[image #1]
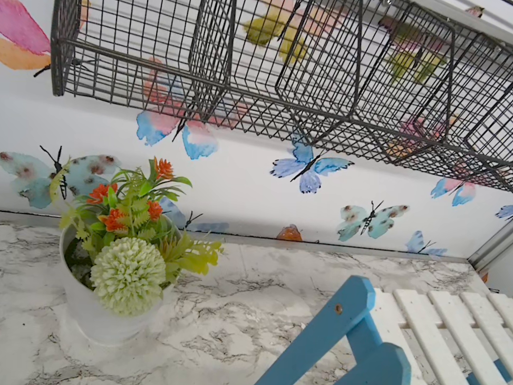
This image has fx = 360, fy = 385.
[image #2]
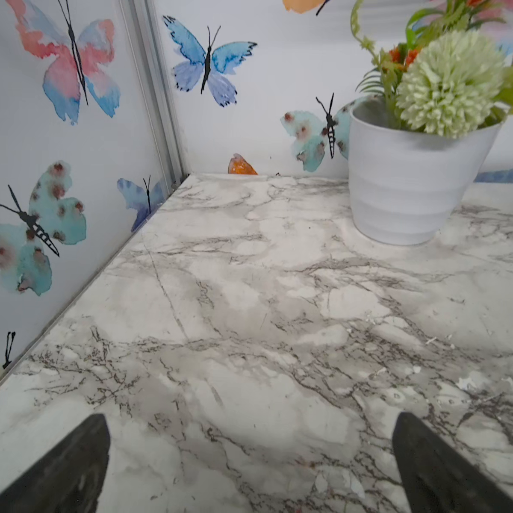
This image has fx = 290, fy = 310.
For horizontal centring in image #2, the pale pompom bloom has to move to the left.
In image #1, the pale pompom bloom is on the left.
